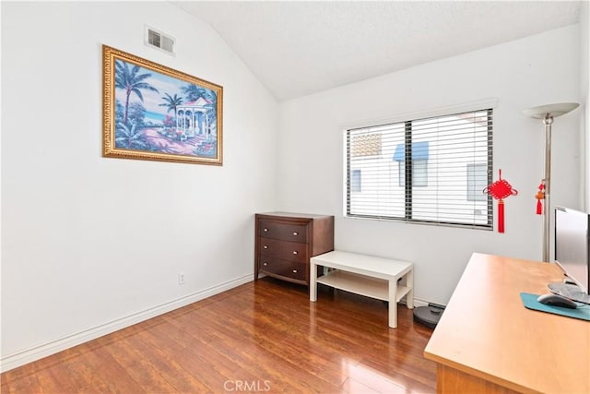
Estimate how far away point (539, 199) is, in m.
2.119
